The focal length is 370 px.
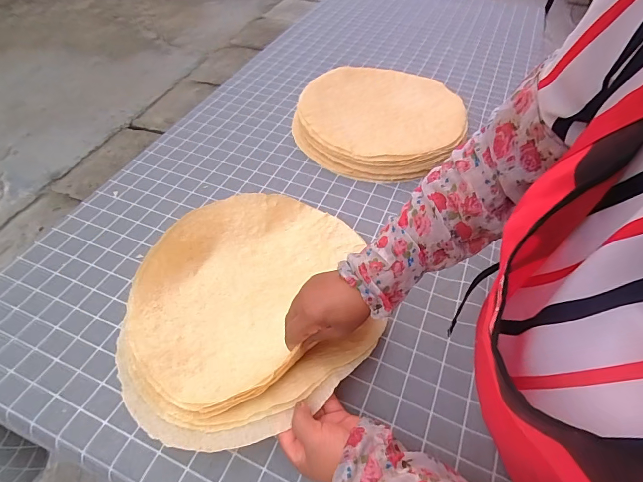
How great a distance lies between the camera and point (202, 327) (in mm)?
515

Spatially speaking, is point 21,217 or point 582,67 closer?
point 582,67

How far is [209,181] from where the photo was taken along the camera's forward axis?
0.726m

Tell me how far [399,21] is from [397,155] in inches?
33.31

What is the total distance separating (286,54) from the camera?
3.582ft

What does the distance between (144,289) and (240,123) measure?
0.474 meters

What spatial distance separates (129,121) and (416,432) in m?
2.276

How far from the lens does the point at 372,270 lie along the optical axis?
15.39 inches

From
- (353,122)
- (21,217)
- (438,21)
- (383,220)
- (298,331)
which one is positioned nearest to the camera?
(298,331)

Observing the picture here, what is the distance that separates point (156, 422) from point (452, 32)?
53.77 inches

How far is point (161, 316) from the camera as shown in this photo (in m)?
0.521

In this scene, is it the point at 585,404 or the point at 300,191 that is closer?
the point at 585,404

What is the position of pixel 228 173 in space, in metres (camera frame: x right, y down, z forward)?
(-0.188, -0.138, 0.745)

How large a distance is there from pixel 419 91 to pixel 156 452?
874 mm

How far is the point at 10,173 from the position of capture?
6.081 ft

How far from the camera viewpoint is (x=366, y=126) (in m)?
0.784

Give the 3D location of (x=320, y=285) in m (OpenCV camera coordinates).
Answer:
(-0.001, 0.050, 0.415)

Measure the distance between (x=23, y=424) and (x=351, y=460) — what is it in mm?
410

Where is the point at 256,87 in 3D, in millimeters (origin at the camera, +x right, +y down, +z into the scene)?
(-171, -405, 966)

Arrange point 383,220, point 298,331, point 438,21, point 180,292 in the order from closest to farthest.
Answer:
point 298,331
point 180,292
point 383,220
point 438,21

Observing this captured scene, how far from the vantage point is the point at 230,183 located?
72.5 centimetres

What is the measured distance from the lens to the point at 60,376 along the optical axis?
481 millimetres
